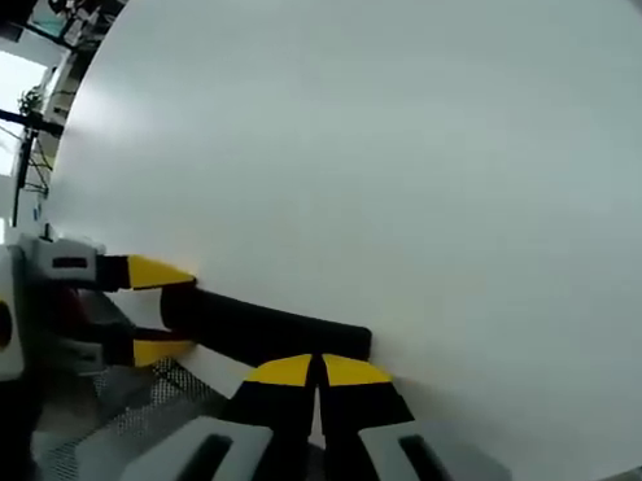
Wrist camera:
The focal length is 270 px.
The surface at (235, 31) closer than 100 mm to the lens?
no
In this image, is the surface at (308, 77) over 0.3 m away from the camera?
no
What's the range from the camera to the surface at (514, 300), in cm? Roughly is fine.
9
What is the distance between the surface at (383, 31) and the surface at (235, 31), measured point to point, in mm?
133
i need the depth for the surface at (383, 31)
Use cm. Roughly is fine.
12
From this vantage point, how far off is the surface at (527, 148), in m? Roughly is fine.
0.09
